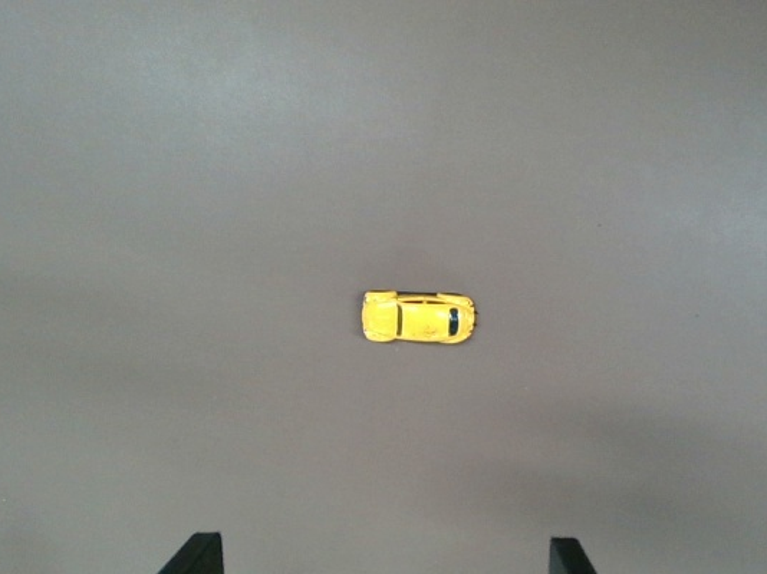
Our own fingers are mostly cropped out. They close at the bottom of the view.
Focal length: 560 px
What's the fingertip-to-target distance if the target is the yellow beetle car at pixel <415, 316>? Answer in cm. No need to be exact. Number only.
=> 35
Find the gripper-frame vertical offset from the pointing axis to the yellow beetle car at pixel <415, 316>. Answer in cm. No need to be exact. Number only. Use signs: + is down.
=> -5
